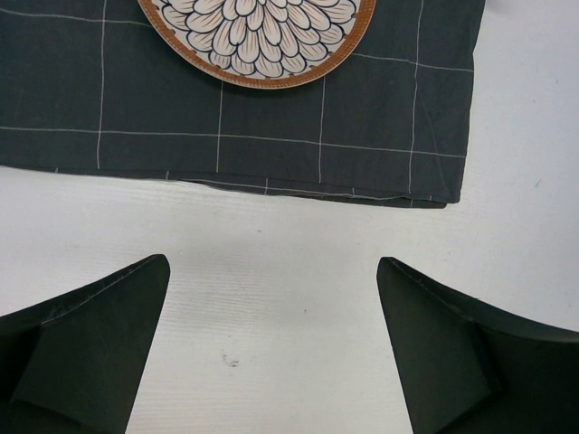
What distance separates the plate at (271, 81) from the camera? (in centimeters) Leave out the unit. 29.3
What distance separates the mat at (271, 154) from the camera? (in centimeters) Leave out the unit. 32.0
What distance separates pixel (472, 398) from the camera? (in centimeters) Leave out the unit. 7.4
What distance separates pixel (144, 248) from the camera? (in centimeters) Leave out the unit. 31.0
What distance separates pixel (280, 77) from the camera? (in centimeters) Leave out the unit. 29.9
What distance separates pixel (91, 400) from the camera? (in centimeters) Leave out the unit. 9.1
